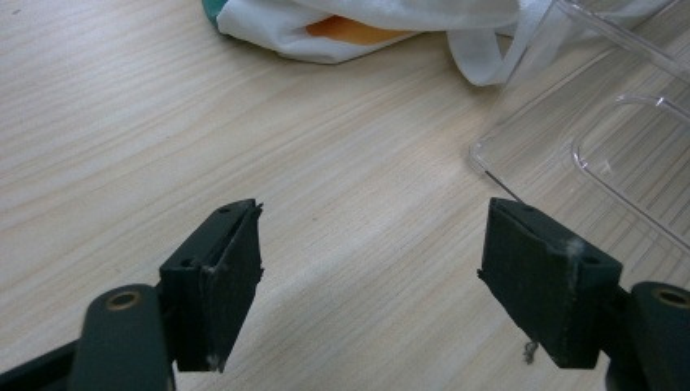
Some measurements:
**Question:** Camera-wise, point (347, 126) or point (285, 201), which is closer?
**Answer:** Point (285, 201)

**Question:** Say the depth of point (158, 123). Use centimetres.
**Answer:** 16.5 cm

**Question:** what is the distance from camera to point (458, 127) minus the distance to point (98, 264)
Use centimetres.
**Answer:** 4.9 cm

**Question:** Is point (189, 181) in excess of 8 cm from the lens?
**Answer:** Yes

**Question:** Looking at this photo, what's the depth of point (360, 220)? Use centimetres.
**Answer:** 14.6 cm

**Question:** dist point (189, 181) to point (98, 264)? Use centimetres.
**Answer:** 4.5 cm

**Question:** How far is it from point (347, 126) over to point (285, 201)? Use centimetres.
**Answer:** 5.1 cm

